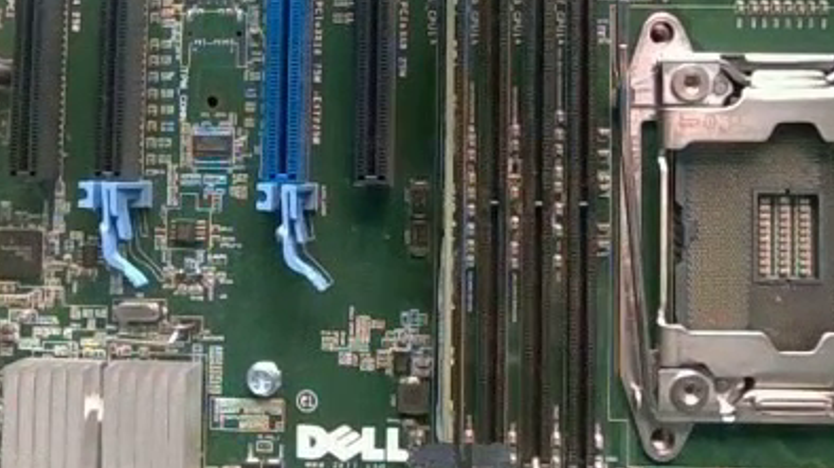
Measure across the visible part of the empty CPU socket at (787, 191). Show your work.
Actual span ≈ 8.4 cm
Edge pixels: (786, 423), (789, 57)
Span in pixels = √((789 - 786)² + (423 - 57)²) = 366 px
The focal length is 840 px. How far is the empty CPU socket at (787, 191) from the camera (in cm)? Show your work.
Depth = focal length · actual span / span in pixels = 840 · 8.4 / 366 = 19.3 cm
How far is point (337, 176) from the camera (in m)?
0.201
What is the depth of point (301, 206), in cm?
19.3
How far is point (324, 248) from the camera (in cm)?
20.0
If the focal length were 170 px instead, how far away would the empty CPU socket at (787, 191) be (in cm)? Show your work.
Depth = focal length · actual span / span in pixels = 170 · 8.4 / 366 = 3.9 cm
